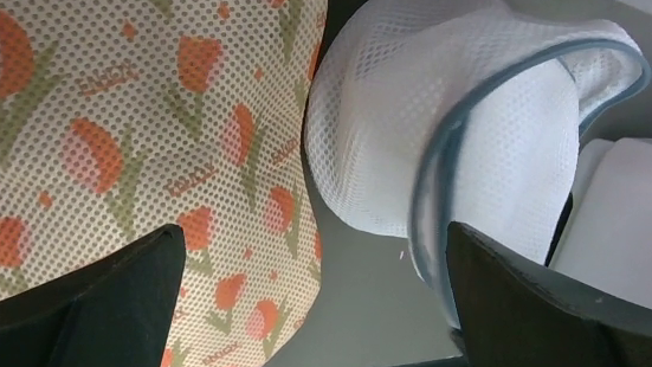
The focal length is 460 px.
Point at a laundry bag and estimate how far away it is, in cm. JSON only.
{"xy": [452, 102], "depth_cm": 18.9}
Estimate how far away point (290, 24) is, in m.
0.204
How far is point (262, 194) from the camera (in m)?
0.229
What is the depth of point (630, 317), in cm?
7.4
